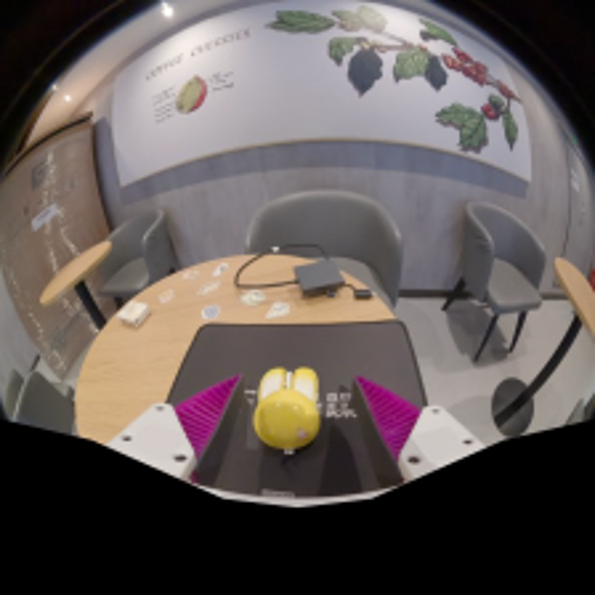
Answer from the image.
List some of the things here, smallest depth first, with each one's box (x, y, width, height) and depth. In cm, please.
1. yellow and white toy: [252, 367, 69, 85], 17.6 cm
2. round wooden table: [77, 255, 316, 189], 27.2 cm
3. small white box: [117, 300, 32, 27], 35.3 cm
4. white sticker: [266, 303, 24, 16], 36.3 cm
5. white sticker: [202, 305, 18, 14], 37.1 cm
6. white sticker: [242, 290, 24, 15], 39.0 cm
7. gray chair: [244, 191, 157, 117], 105.5 cm
8. gray chair: [98, 210, 77, 93], 153.3 cm

